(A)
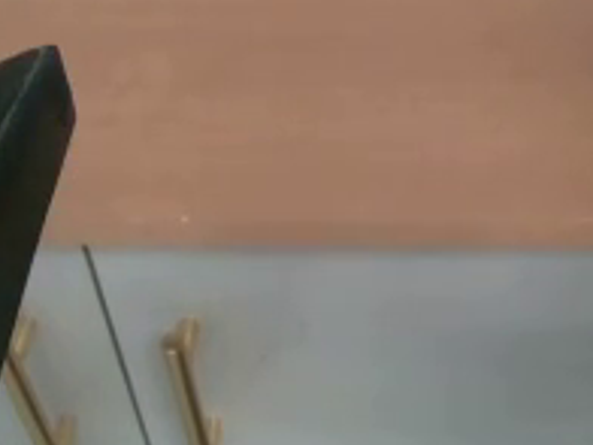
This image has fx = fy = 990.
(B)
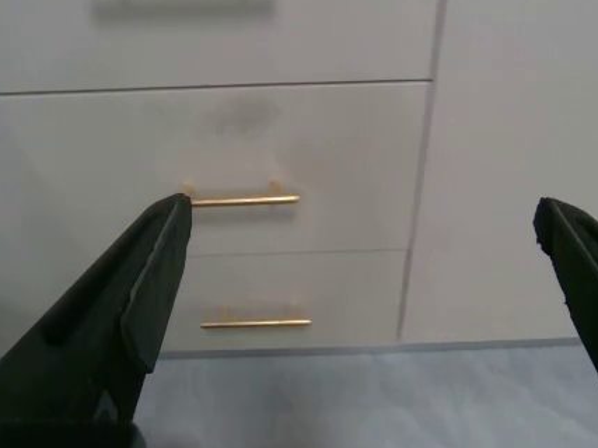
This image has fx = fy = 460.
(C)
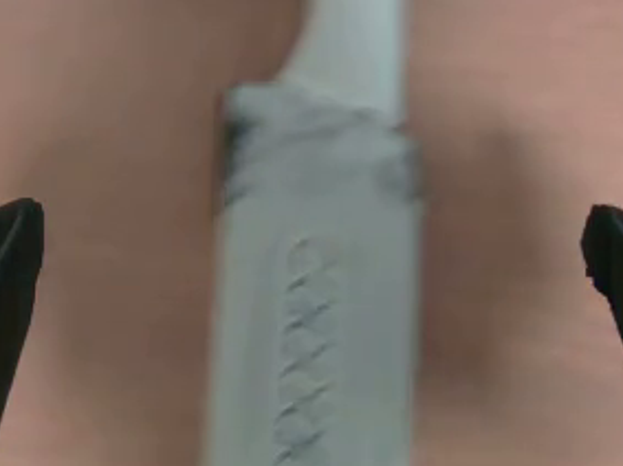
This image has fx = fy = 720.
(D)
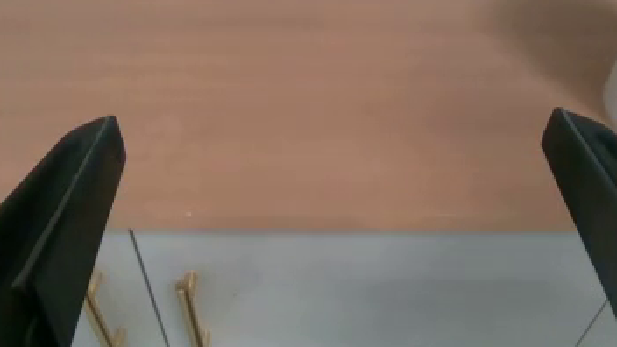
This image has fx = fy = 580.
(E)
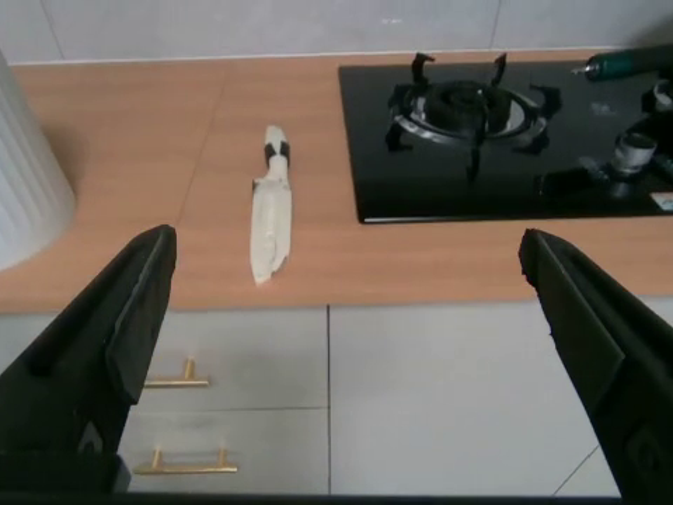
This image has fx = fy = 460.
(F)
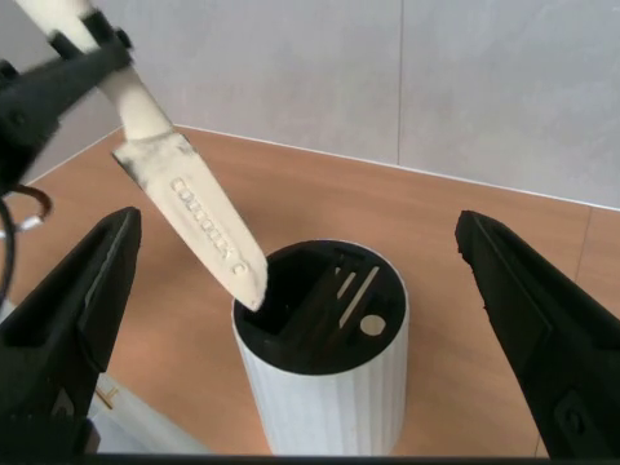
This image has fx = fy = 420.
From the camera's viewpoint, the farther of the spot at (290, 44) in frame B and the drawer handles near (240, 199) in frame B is the drawer handles near (240, 199) in frame B.
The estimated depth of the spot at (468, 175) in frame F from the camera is 728 millimetres.
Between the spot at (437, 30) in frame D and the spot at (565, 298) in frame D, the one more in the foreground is the spot at (565, 298) in frame D.
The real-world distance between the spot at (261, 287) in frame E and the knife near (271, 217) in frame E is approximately 86 millimetres.
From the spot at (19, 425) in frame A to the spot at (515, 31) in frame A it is 314 millimetres.
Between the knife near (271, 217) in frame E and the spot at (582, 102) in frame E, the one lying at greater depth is the spot at (582, 102) in frame E.
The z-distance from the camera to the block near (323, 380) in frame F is 322 millimetres.
